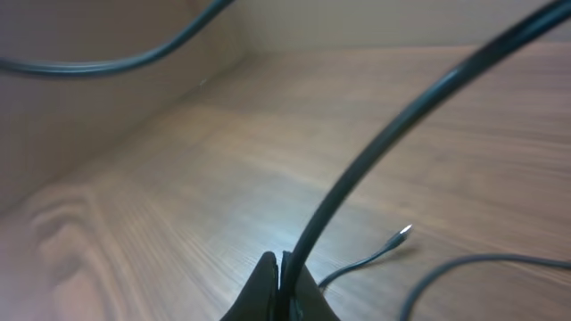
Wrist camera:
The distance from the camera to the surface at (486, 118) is 0.333 meters.
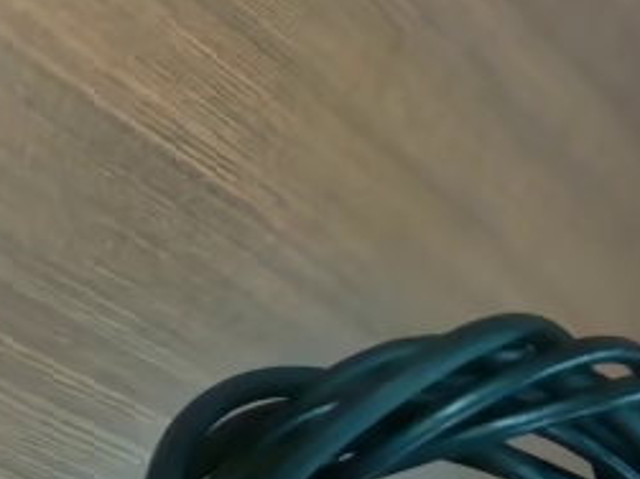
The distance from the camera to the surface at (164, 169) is 0.273 meters.
